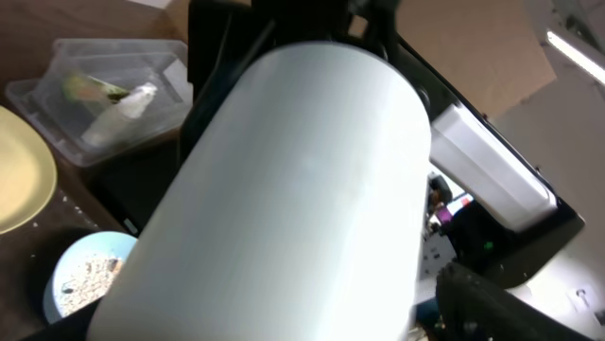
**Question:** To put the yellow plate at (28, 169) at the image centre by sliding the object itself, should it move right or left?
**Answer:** right

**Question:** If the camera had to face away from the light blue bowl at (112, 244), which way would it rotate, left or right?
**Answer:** right

